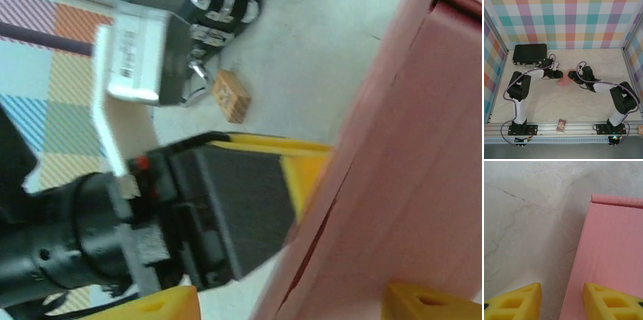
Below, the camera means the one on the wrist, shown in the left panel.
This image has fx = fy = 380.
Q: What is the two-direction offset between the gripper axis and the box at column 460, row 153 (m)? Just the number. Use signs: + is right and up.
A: (0.035, 0.041)
